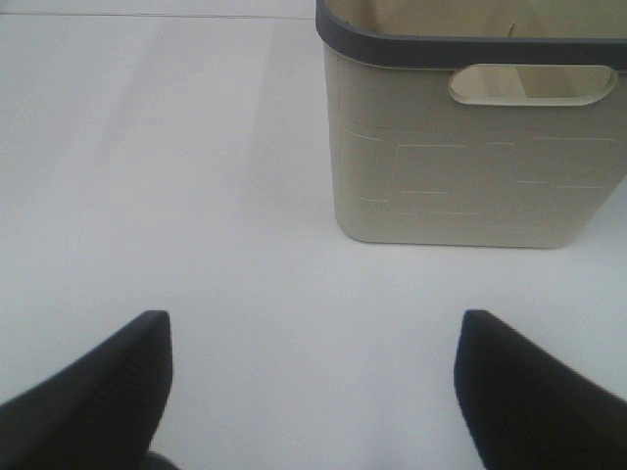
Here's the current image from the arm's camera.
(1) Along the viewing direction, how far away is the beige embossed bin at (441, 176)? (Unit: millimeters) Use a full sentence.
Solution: The z-distance from the camera to the beige embossed bin at (441, 176) is 355 millimeters.
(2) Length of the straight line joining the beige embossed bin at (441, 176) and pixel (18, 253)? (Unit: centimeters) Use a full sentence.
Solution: The vector from the beige embossed bin at (441, 176) to pixel (18, 253) has a length of 36 centimeters.
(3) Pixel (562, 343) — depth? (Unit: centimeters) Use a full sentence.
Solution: Looking through the camera, pixel (562, 343) is about 38 centimeters away.
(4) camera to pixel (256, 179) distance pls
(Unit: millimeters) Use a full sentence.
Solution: Pixel (256, 179) appears at a camera distance of 492 millimeters.
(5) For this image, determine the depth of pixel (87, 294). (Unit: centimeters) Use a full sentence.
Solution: Pixel (87, 294) lies at roughly 41 centimeters from the camera.
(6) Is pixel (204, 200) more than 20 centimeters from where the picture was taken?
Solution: Yes.
